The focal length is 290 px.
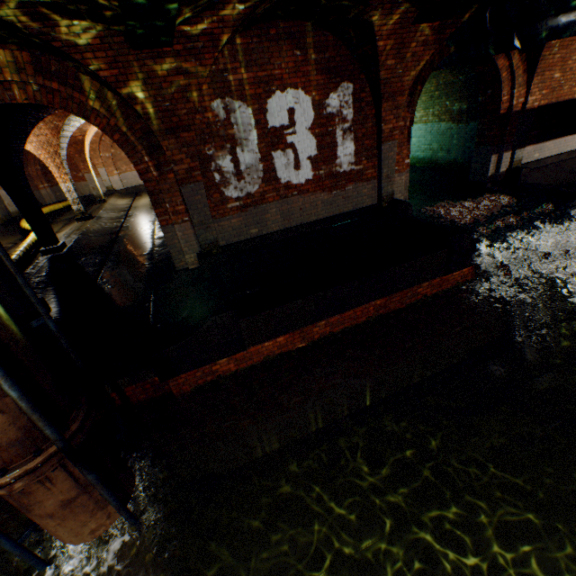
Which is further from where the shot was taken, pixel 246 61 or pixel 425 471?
pixel 425 471

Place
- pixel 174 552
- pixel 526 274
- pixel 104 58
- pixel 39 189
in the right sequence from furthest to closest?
pixel 39 189
pixel 526 274
pixel 104 58
pixel 174 552

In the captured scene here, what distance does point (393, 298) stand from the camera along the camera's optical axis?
6.82m

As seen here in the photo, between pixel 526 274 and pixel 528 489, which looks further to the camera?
pixel 526 274

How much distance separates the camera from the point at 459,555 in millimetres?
6098

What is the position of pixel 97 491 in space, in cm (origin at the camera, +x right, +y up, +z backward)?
(-238, -254, -359)

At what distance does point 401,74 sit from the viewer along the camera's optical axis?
21.0 feet

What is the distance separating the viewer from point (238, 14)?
4238mm

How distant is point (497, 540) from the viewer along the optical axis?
623 centimetres

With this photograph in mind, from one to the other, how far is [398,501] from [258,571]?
3.46 meters

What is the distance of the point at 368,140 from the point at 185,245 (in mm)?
5230

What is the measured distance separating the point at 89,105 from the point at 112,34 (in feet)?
5.41

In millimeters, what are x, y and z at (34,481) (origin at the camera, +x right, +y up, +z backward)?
(-2600, -1981, -2955)

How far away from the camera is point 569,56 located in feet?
27.8

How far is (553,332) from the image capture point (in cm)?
995

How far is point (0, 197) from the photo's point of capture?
54.4 ft

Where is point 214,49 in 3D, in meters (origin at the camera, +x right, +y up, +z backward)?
(-1.18, 3.83, -4.63)

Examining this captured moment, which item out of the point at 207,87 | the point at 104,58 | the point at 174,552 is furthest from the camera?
the point at 207,87

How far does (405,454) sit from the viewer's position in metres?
7.61

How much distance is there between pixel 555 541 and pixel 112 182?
93.1ft

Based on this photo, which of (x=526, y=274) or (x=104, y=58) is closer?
(x=104, y=58)

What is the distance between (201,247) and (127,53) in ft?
11.6

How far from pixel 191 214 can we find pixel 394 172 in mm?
5410
